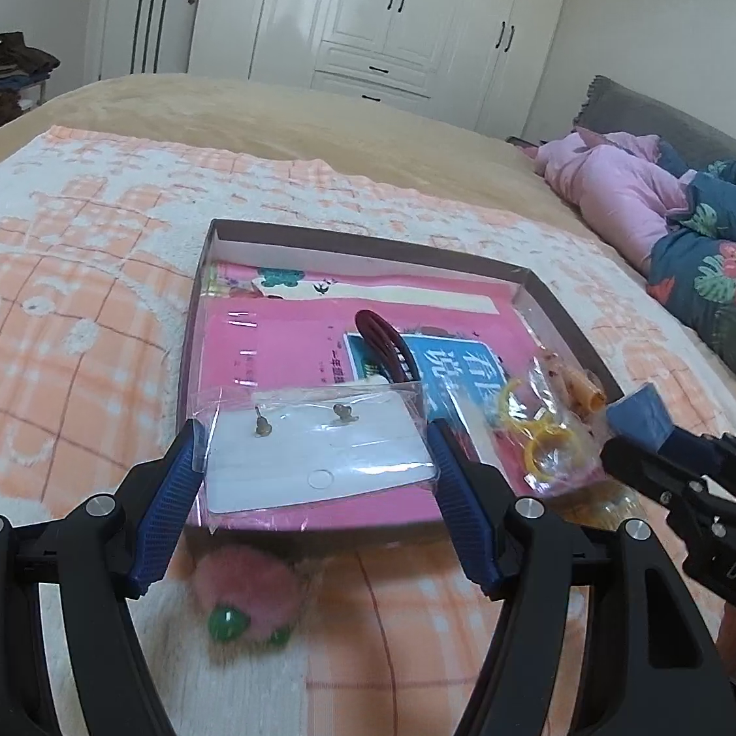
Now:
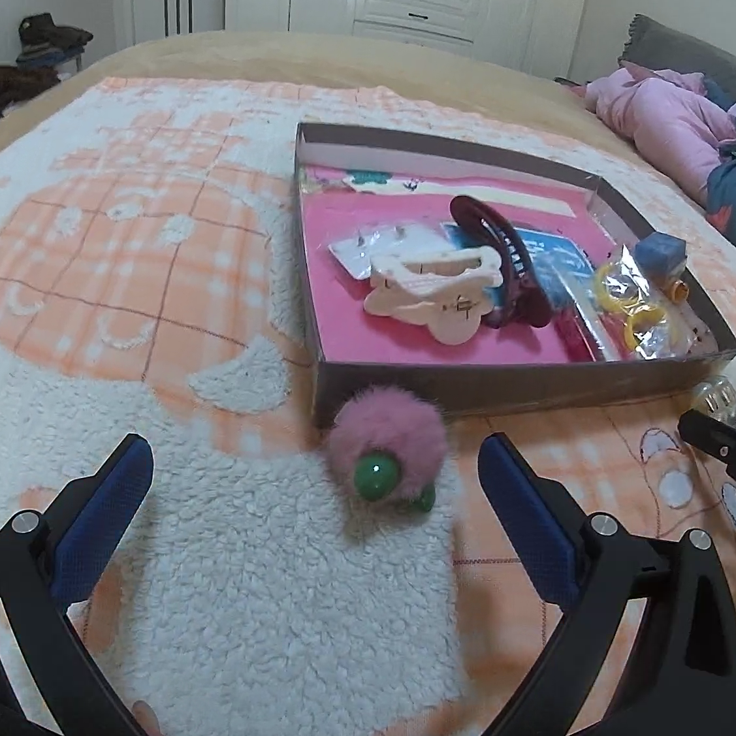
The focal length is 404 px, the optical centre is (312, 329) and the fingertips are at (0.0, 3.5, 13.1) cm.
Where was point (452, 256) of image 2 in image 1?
[337, 393]
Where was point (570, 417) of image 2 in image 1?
[446, 552]
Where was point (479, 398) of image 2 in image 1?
[345, 544]
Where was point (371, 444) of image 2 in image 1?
[221, 599]
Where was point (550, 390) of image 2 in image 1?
[425, 533]
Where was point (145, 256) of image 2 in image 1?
[51, 364]
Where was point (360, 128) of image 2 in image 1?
[277, 226]
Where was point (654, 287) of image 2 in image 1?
[564, 403]
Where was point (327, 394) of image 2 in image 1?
[191, 545]
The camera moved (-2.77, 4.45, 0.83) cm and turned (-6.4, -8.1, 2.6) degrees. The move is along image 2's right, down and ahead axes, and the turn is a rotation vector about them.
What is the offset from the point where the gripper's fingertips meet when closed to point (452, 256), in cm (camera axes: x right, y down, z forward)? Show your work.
Match in image 1: (337, 393)
Lens distortion: small
With the camera's turn undone = (337, 393) rotated by (6.4, 8.1, -2.6) degrees = (397, 346)
Parallax in y = 346 − 256 = 90 px
Pixels from centre = 346 − 329 = 17 px
Depth = (focal length × move down − pixels from centre × move ahead) / parallax = (404 × 4.45 − 17 × 0.83) / 90 = (1797.8 − 14.11) / 90 = 1783.69 / 90 = 19.8 cm
Right of the camera ≈ 7.3 cm
Down from the camera ≈ -3.8 cm
From the fingertips = (right, down, depth) − fingertips = (7.3, -3.8, 19.8) − (0.0, 3.5, 13.1) = (7.3, -7.3, 6.7) cm
Between the fingers? no
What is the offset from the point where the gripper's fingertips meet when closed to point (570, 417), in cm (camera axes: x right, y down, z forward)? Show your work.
Match in image 1: (446, 552)
Lens distortion: too large to triangulate
Depth ≈ 16.1 cm
Right of the camera ≈ 12.3 cm
Down from the camera ≈ 4.2 cm
From the fingertips = (right, down, depth) − fingertips = (12.3, 4.2, 16.1) − (0.0, 3.5, 13.1) = (12.3, 0.7, 3.0) cm
Between the fingers? no
